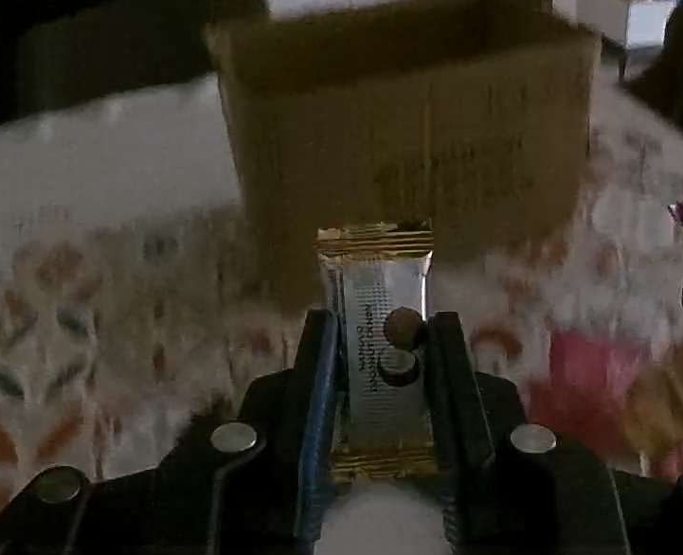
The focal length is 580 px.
Operator: Range to pixel (458, 216)? Answer in a sentence.
Robot: In camera coordinates, pixel (458, 216) has a depth of 37.1 cm.
Operator: What distance is there between pixel (299, 546) and pixel (143, 204)? Answer in a sentence.
Robot: The segment joining pixel (299, 546) and pixel (143, 204) has a length of 46.6 cm.
Operator: distance from camera to pixel (95, 124)? Answer in a sentence.
Robot: Pixel (95, 124) lies at roughly 63.6 cm from the camera.
Operator: how far apart pixel (550, 285) and pixel (363, 36)
Answer in a sentence.
Robot: The distance separating pixel (550, 285) and pixel (363, 36) is roughly 23.0 cm.
Operator: Let me know the depth of pixel (143, 204). Answer in a sentence.
Robot: From the viewpoint of this photo, pixel (143, 204) is 49.6 cm away.
Operator: Ranking pixel (299, 546) and pixel (636, 48) by distance from the camera, which comes out farther? Answer in a sentence.
Robot: Seen from the camera, of pixel (299, 546) and pixel (636, 48) the further one is pixel (636, 48).
Operator: How far does pixel (363, 36) lie from the point of view of this shot? Answer in a sentence.
Robot: Pixel (363, 36) appears at a camera distance of 41.4 cm.
Operator: Quick one: depth of pixel (550, 285)? Answer in a sentence.
Robot: From where the picture was taken, pixel (550, 285) is about 37.4 cm away.
